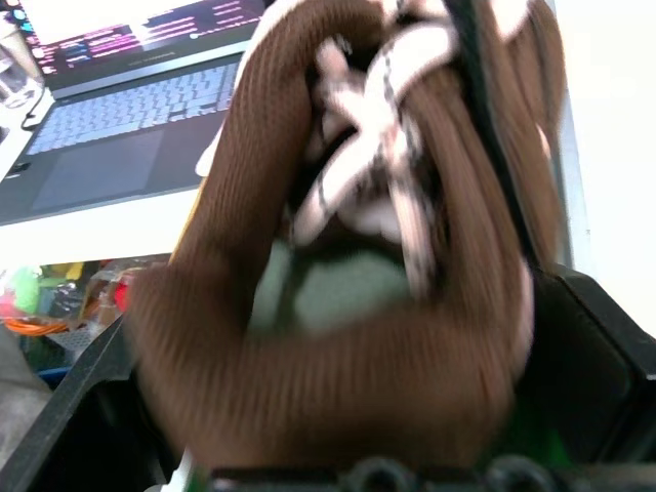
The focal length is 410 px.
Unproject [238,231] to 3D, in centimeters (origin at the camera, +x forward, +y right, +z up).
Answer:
(6.9, -1.6, 0.3)

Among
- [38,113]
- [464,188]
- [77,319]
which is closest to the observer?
[464,188]

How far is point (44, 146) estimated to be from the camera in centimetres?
45.5

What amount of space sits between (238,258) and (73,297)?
722 millimetres

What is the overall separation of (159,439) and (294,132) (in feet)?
0.19

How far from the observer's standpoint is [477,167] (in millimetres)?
65

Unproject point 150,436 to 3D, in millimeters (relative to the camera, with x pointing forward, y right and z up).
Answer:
(67, -30, -31)

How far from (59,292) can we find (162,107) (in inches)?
16.12

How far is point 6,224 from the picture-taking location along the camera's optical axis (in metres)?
0.39

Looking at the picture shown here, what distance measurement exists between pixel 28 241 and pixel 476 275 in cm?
43.5

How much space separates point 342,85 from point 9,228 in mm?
444

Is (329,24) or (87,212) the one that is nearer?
(329,24)

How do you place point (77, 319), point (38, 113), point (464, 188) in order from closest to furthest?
point (464, 188), point (38, 113), point (77, 319)

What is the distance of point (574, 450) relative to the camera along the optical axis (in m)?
0.07

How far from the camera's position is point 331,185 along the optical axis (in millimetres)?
80

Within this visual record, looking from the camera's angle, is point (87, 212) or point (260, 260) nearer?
point (260, 260)

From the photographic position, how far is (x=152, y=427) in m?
0.07

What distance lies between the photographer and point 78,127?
462mm

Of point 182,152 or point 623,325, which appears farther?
point 182,152

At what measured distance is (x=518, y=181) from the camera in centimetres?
6.8

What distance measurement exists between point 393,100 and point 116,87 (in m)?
0.53

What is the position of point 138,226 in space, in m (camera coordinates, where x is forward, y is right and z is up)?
(0.348, -0.165, 0.020)

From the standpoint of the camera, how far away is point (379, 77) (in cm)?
6.9
